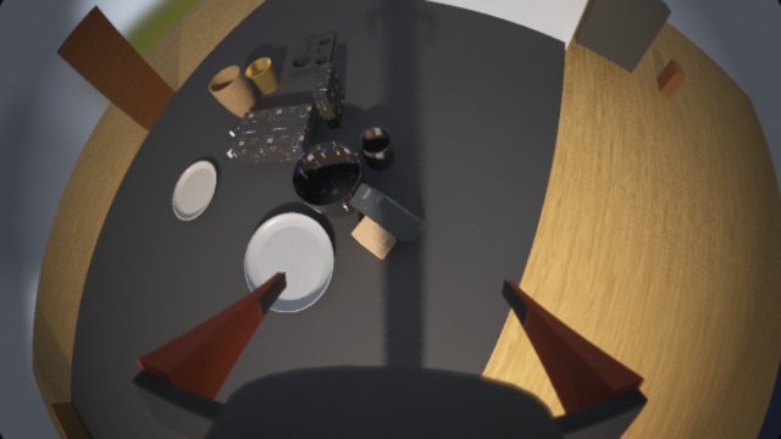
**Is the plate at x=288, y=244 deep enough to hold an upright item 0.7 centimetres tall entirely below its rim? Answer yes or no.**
Yes

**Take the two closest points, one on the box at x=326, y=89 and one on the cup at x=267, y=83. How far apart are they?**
16.8 centimetres

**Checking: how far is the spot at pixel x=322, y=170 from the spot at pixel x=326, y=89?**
14.8 centimetres

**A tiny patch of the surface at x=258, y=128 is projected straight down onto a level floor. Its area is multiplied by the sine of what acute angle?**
90°

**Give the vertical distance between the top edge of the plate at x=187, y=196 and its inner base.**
1.0 centimetres

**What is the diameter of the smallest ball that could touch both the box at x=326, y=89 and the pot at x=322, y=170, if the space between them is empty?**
9.5 centimetres

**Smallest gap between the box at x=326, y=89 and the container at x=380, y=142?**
8.7 centimetres

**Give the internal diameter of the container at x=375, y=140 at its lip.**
5.2 centimetres

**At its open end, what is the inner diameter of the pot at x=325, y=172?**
11.0 centimetres

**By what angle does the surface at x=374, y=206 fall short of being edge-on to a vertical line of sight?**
73°

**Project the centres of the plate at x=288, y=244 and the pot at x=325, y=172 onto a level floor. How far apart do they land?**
15.5 centimetres

